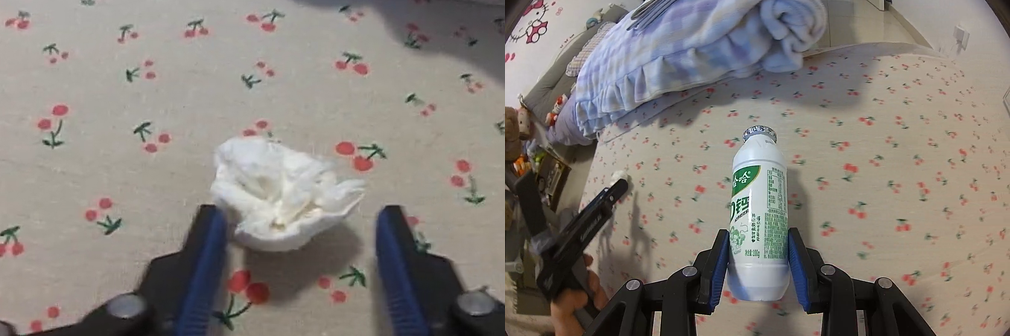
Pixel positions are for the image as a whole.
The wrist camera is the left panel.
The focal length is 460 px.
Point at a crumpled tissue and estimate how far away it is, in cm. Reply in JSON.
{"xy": [285, 192], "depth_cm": 12.5}
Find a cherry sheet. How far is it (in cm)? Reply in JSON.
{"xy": [21, 159], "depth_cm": 13.6}
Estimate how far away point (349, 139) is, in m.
0.164
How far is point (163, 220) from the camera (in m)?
0.132
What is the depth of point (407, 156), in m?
0.162
